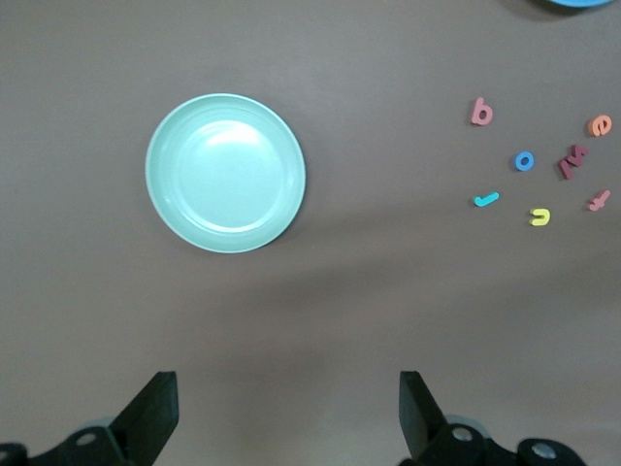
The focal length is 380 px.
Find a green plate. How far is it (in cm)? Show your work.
Location: (225, 170)
Edge pixels: (146, 173), (305, 173)
Apparent size = 305 - 146 = 159 px
Real size ~ 19.8 cm
Depth = focal length * real size / apparent size = 380 * 19.8 / 159 = 47.3 cm
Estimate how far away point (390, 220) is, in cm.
51.6
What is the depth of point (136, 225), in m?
0.504
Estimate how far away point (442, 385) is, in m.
0.577
